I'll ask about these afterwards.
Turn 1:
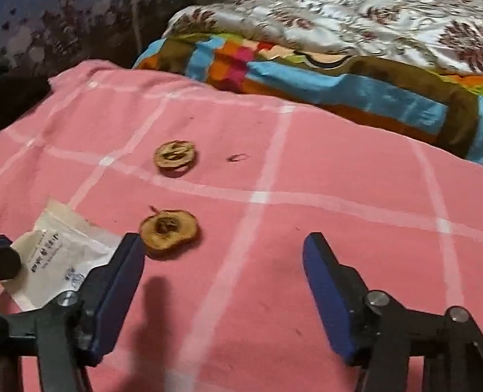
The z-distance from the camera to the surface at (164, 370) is 9.5 cm.
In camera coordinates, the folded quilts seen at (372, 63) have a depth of 46.4 cm.
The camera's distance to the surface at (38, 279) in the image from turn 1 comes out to 12.3 cm.
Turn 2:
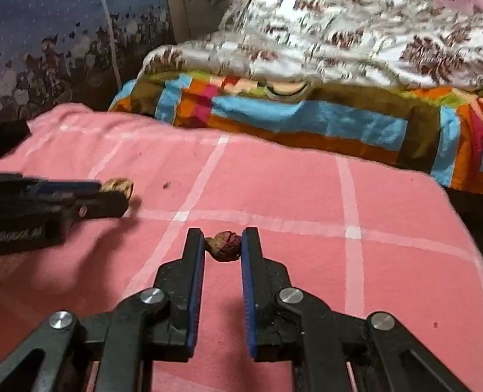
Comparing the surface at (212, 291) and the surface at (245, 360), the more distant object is the surface at (212, 291).
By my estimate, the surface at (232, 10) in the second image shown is 152.6 cm from the camera.
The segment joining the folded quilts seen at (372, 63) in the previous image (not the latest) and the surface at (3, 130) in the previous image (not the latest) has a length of 56.6 cm.
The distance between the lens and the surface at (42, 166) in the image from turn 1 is 19.2 cm.
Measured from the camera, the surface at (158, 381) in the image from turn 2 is 10.7 cm away.
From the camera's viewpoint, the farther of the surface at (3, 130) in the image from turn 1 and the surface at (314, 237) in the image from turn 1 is the surface at (3, 130) in the image from turn 1.
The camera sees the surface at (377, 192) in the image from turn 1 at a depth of 15.9 cm.
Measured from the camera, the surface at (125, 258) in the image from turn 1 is 9.9 cm away.
